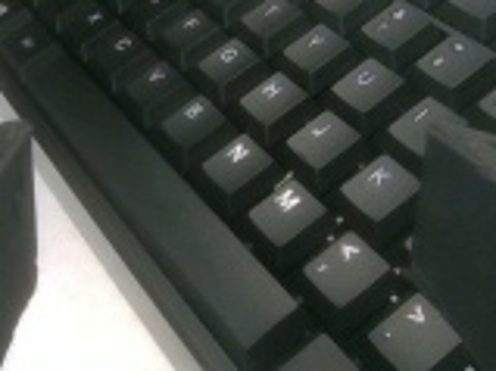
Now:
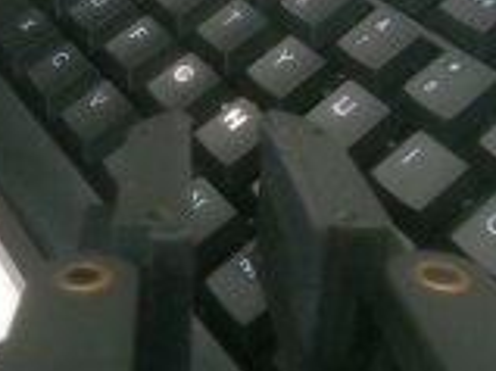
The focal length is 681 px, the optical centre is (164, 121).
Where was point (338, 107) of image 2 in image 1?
[361, 79]
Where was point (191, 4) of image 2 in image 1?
[236, 0]
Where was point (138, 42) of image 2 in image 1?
[192, 32]
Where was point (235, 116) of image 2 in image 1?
[273, 87]
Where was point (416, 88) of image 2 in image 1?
[426, 64]
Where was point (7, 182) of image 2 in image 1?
[78, 142]
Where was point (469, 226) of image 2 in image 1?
hidden
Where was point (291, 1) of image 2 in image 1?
out of view
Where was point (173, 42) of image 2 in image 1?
[219, 30]
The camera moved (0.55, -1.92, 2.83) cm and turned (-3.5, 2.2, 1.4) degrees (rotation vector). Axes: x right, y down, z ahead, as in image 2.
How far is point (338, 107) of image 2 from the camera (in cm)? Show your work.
In image 1: (361, 79)
Lens distortion: small
With the camera's turn undone = (361, 79) rotated by (3.5, -2.2, -1.4) degrees = (332, 33)
Disparity in y = 33 - 107 = -74 px
Pixels from centre = 33 - 121 = -88 px
Depth = (focal length × move down - pixels from centre × move ahead) / disparity = (681 × (-1.92) - (-88) × 2.83) / (-74) = (-1307.52 - (-249.04)) / (-74) = -1058.48 / (-74) = 14.3 cm
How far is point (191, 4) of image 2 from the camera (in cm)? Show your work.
In image 1: (236, 0)
Lens distortion: small
With the camera's turn undone = (236, 0) rotated by (3.5, -2.2, -1.4) degrees = (207, -44)
Disparity in y = -44 - 4 = -48 px
Pixels from centre = -44 - 121 = -165 px
Depth = (focal length × move down - pixels from centre × move ahead) / disparity = (681 × (-1.92) - (-165) × 2.83) / (-48) = (-1307.52 - (-466.95)) / (-48) = -840.57 / (-48) = 17.5 cm
